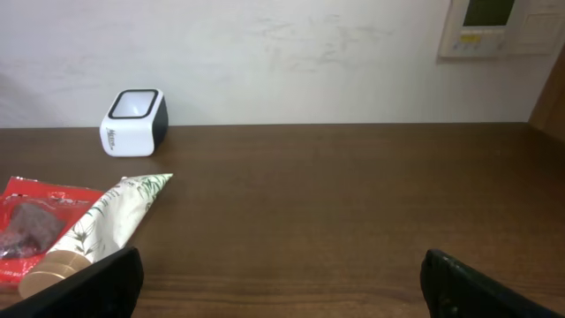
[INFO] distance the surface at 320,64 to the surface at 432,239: 38.3 centimeters
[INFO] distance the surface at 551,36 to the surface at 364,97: 35.9 centimeters
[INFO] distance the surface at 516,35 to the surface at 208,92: 60.9 centimeters
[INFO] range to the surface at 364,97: 60.6 centimeters
